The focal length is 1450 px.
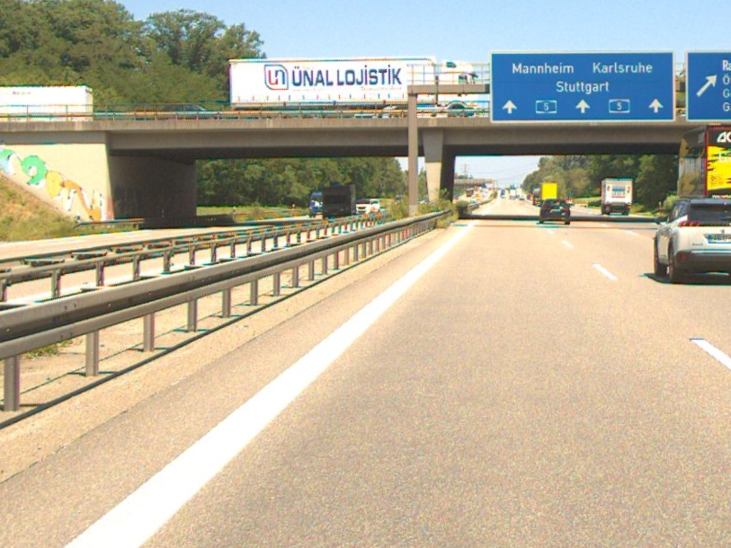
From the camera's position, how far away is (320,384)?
39.3 ft

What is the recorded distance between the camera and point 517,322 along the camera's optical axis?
17.8 meters

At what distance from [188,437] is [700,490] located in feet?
11.2

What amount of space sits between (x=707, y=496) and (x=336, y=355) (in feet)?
24.2

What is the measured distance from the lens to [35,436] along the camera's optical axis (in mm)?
9650

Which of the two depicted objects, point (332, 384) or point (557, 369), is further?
point (557, 369)

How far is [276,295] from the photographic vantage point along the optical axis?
2262 cm

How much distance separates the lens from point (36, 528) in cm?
698

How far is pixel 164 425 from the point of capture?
9.93 m

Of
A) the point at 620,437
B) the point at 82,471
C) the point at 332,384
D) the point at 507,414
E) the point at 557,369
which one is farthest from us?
the point at 557,369

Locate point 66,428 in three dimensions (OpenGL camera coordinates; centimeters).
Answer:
(-194, -97, -995)

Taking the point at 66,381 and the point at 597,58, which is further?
the point at 597,58

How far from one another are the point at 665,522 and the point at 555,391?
15.1 ft

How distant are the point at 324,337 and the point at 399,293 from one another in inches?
291

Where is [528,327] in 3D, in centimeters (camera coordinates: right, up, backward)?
(193, -61, -1720)

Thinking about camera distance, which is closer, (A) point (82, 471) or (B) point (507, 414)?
(A) point (82, 471)

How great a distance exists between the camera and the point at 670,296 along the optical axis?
22356mm

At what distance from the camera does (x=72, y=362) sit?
13.8m

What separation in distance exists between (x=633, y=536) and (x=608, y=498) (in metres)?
0.80

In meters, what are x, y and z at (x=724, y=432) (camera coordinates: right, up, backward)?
(2.34, -0.99, -9.37)

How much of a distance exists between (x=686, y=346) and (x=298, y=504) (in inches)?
327

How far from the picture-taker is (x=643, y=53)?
73183mm

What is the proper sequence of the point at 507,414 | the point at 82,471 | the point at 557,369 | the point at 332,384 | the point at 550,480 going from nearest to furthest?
the point at 550,480, the point at 82,471, the point at 507,414, the point at 332,384, the point at 557,369
